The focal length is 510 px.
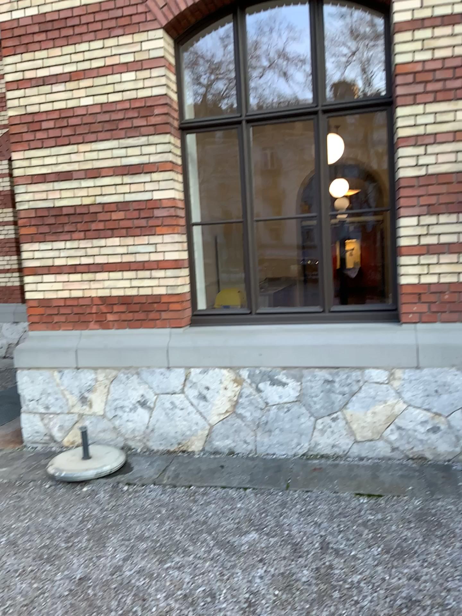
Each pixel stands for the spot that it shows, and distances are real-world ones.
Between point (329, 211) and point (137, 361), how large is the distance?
6.50 feet

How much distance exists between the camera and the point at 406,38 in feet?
11.8

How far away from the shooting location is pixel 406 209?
12.2 feet

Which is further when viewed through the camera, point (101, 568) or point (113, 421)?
point (113, 421)

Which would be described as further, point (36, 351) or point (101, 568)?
point (36, 351)

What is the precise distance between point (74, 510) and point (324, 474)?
5.65 ft

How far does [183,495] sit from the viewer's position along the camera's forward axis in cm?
345

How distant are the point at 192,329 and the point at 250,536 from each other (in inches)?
67.7

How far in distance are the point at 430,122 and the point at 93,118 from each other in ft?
8.58

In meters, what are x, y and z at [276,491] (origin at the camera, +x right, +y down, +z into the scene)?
(0.32, 1.29, 3.45)

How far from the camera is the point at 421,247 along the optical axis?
146 inches

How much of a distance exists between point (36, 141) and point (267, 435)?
3.10 m

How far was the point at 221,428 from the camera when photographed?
161 inches

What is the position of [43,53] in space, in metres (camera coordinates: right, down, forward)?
(-1.55, -2.06, 4.23)

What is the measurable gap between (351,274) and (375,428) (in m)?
1.21

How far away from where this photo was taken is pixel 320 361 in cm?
385

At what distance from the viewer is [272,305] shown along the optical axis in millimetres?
4254

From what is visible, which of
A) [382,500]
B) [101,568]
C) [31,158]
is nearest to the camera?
[101,568]

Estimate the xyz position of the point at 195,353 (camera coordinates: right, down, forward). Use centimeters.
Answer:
(-28, 42, 407)

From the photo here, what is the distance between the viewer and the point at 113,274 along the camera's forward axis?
14.1 ft

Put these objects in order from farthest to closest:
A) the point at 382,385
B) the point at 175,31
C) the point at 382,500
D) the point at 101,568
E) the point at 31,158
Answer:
the point at 31,158
the point at 175,31
the point at 382,385
the point at 382,500
the point at 101,568

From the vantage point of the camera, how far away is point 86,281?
171 inches

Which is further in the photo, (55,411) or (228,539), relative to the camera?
(55,411)
